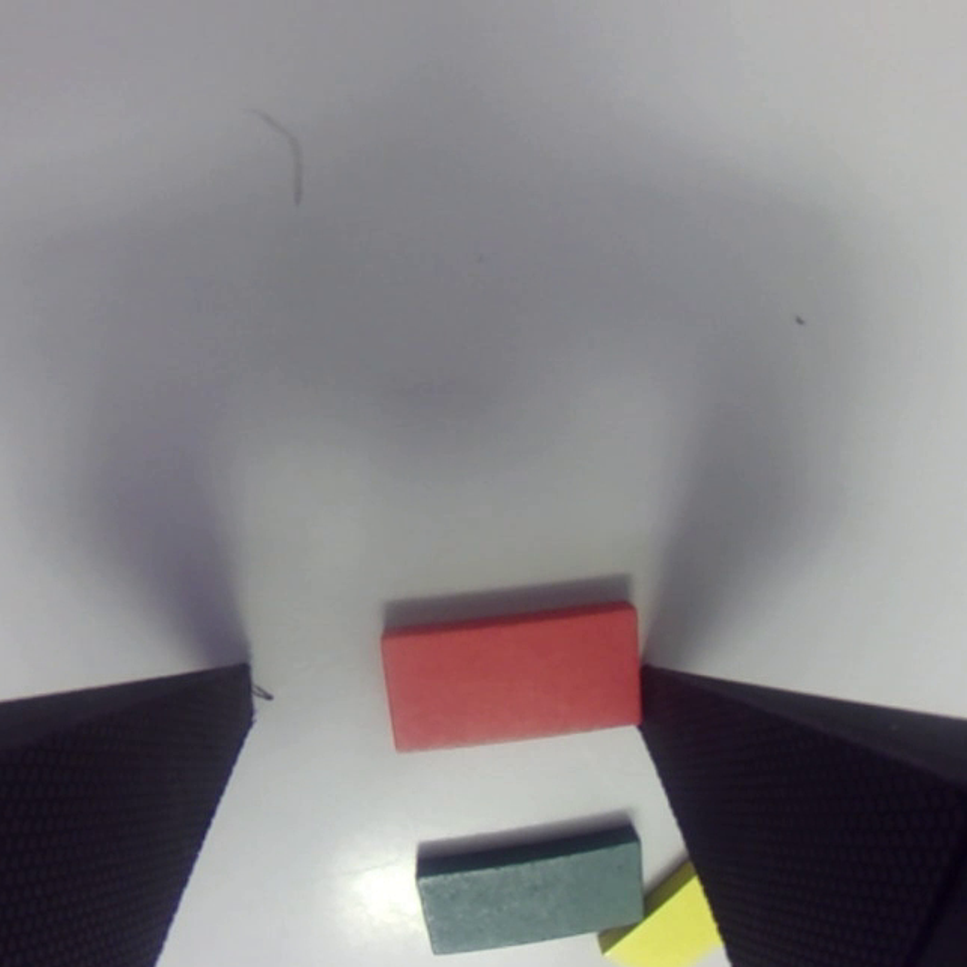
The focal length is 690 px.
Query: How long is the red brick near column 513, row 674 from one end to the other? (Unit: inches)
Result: Approximately 1.6 in.
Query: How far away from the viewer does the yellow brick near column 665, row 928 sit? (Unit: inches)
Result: The yellow brick near column 665, row 928 sits about 4.4 in away.
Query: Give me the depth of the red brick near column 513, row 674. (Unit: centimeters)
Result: Estimated at 10.5 cm.
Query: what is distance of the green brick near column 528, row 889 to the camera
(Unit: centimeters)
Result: Roughly 11.0 cm from the viewpoint.
